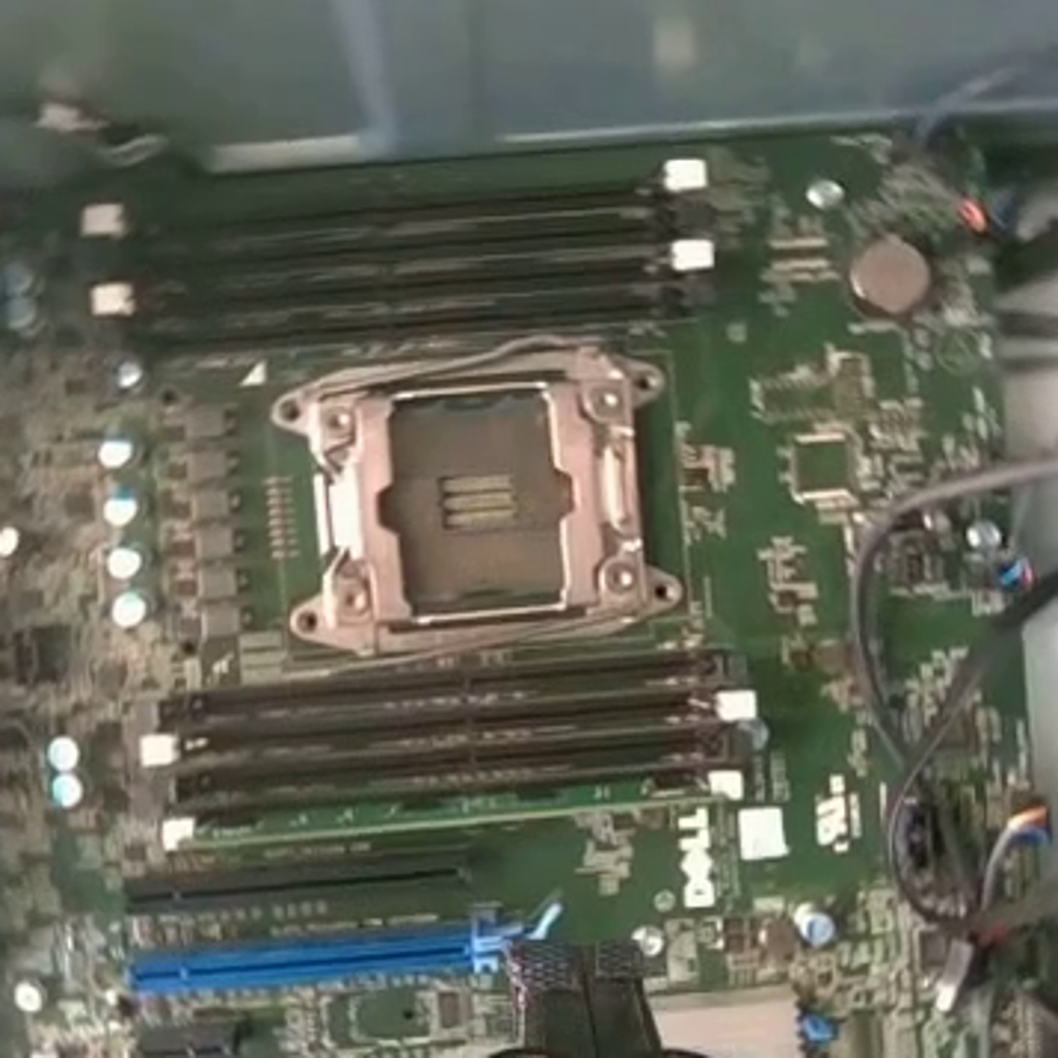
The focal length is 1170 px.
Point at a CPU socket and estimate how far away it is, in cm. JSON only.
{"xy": [475, 478], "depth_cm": 31.1}
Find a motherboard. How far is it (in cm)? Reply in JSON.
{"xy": [383, 520], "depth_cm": 30.7}
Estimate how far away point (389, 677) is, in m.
0.31
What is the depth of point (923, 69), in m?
0.28
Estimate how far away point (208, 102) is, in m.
0.27
